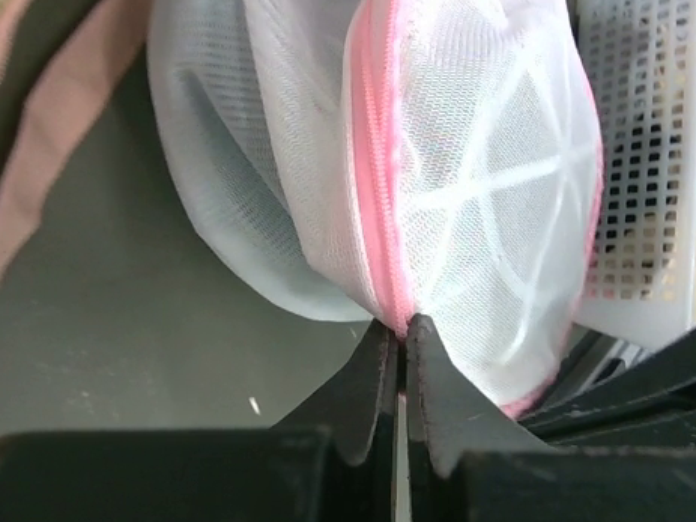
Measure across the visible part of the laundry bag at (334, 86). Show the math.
True span: about 15.0 cm
Edges: (155, 3), (596, 207)
Span in pixels = sqrt((596 - 155)^2 + (207 - 3)^2) = 486 px
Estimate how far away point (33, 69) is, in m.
0.164
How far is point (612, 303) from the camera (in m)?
0.409
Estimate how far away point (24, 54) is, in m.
0.162
